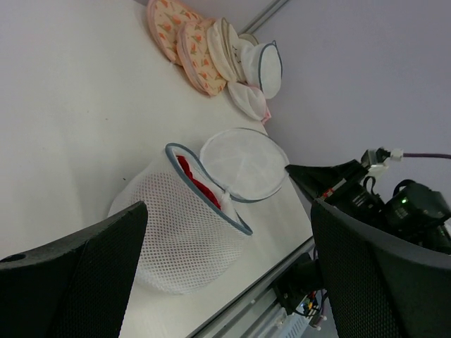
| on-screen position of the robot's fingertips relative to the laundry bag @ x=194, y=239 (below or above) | above |
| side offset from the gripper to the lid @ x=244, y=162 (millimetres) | right 30 |
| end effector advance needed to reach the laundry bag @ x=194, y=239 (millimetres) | 68 |
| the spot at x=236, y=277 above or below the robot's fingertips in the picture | below |
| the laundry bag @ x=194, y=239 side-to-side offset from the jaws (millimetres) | left 40 |
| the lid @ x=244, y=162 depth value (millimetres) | 501 |
